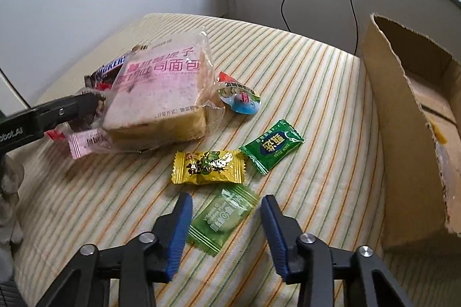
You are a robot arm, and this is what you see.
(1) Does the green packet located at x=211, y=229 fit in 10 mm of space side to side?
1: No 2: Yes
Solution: 1
